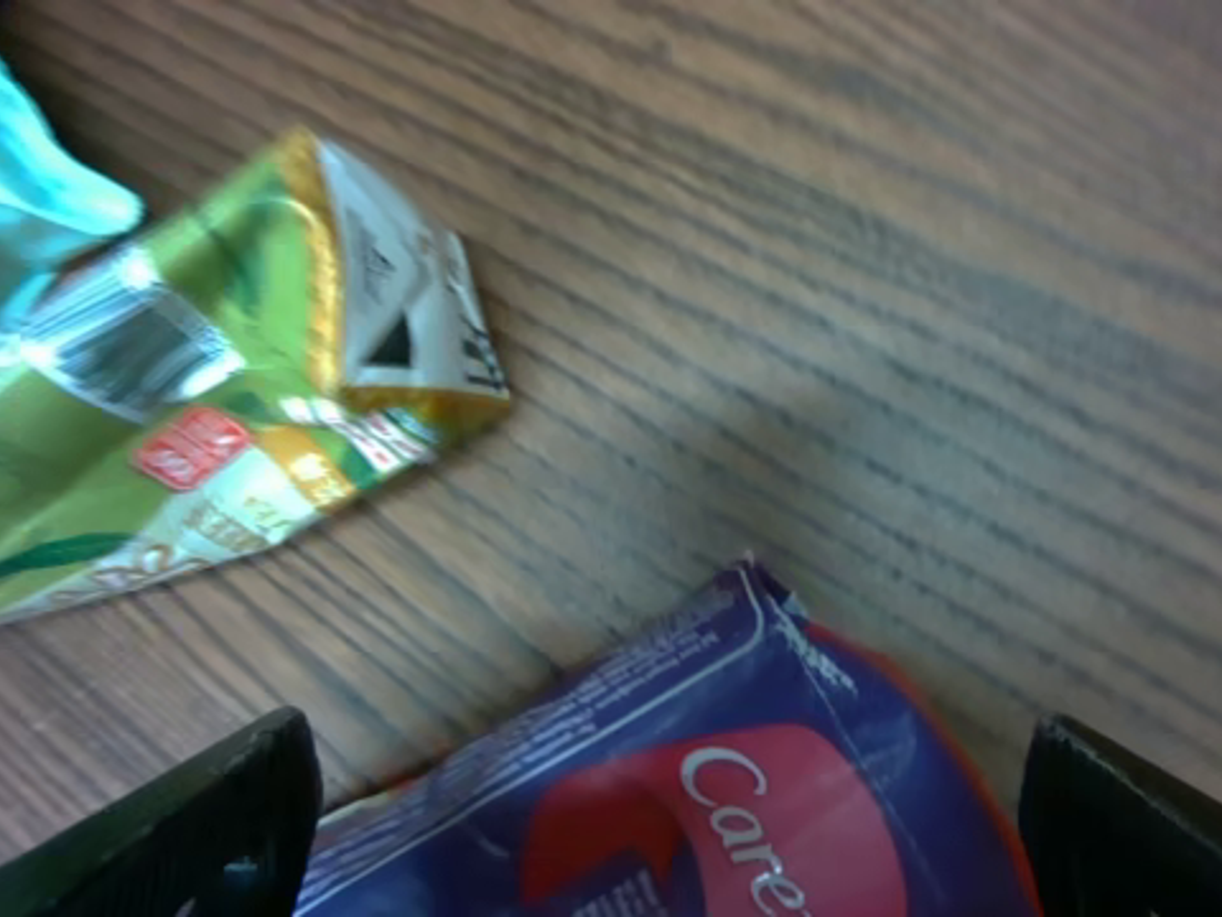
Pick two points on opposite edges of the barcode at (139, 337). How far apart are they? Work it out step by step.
Actual size ≈ 1.9 cm
Edge pixels: (79, 396), (180, 299)
Apparent size = √((180 − 79)² + (396 − 299)²) = 140 px
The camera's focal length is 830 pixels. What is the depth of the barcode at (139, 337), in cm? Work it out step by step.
Depth = focal length × actual size ÷ apparent size = 830 × 1.9 ÷ 140 = 11.3 cm
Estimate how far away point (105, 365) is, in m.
0.109
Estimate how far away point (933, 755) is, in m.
0.103
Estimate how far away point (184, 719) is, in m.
0.167
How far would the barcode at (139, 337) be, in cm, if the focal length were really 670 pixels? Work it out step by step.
Depth = focal length × actual size ÷ apparent size = 670 × 1.9 ÷ 140 = 9.1 cm
